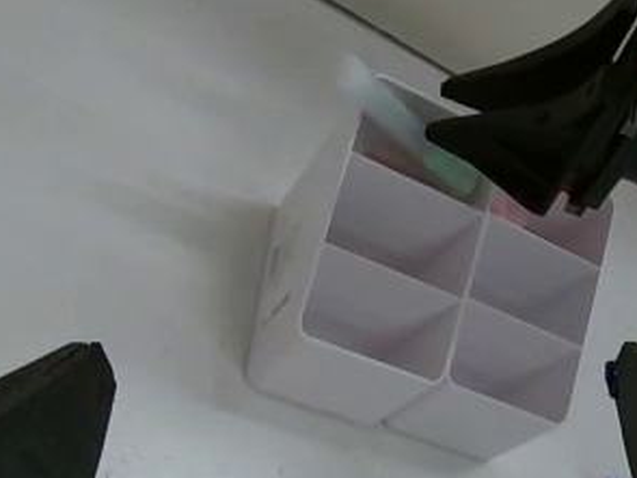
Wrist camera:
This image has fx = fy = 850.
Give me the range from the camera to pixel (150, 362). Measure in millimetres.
Estimated at 475 millimetres.

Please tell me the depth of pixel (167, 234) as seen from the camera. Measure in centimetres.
About 52.6 centimetres.

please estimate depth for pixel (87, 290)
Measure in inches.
About 18.9 inches from the camera.

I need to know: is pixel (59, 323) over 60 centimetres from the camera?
Nope.

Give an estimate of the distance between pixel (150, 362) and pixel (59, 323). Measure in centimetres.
Straight line: 5.2 centimetres.

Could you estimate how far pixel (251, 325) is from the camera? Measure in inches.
It's about 20.5 inches away.

